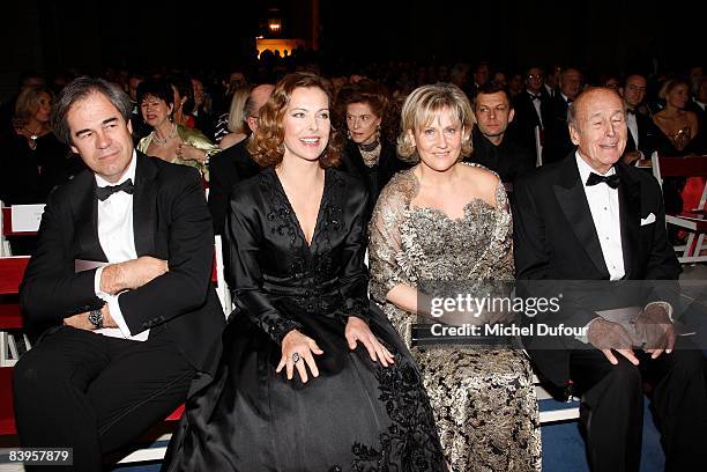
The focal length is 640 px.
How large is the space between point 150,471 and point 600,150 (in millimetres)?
2656

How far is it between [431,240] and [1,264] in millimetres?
2015

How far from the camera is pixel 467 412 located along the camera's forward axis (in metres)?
2.58

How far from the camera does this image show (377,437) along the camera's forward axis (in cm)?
234

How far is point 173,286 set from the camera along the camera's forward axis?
2.61 m

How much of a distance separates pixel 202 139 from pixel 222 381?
318cm

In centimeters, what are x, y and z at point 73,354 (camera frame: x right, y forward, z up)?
(-112, 254, -47)

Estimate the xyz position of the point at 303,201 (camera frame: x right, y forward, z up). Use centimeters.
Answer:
(-23, 290, 16)

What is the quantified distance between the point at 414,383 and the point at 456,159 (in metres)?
1.11

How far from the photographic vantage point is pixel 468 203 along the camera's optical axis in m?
3.03

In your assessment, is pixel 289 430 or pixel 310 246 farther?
pixel 310 246

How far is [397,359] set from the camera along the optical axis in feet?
8.42

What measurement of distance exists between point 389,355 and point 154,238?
1.14 m

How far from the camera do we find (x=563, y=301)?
9.70ft

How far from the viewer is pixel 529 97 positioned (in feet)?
30.5

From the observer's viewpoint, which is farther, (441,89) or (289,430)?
(441,89)

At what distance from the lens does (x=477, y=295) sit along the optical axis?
118 inches

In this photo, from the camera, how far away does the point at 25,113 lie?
5305 millimetres

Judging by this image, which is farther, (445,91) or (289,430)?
(445,91)

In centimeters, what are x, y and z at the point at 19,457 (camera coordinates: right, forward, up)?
(-130, 246, -86)

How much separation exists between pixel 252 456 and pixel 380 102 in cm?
306
